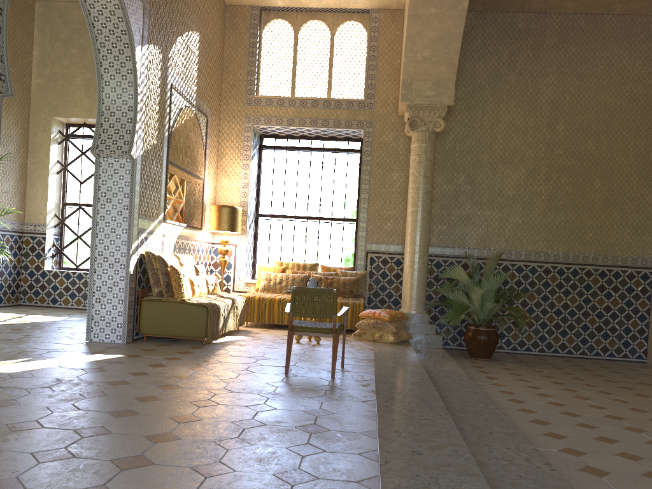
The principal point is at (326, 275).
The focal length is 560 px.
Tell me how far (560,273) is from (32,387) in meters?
11.8

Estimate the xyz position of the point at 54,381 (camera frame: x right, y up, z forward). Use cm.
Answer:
(-313, -121, 650)

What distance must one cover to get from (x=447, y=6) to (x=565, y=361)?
27.2 ft

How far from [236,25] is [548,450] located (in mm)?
12516

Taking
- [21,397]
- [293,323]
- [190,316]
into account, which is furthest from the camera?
[190,316]

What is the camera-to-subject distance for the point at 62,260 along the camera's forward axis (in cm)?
1538

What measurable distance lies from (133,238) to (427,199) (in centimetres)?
675

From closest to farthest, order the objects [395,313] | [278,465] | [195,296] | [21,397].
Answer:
[278,465] → [21,397] → [195,296] → [395,313]

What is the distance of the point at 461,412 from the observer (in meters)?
6.90

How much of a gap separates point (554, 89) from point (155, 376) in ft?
38.4

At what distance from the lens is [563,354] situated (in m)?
13.8

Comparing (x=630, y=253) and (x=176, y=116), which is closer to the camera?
(x=176, y=116)

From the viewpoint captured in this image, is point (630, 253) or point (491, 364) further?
point (630, 253)

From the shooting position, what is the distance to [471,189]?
13.9 m

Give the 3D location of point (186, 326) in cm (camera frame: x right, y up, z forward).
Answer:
(-241, -88, 975)

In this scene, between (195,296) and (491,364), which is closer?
(195,296)

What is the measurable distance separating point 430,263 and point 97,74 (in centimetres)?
846

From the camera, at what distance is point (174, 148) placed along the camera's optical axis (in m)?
11.2

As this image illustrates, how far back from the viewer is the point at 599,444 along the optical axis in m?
6.55

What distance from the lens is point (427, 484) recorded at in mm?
4005

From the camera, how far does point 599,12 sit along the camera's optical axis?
44.4ft

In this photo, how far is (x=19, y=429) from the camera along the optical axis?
4.69 meters

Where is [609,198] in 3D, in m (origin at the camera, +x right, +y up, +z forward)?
(6.87, 1.88, 13.65)
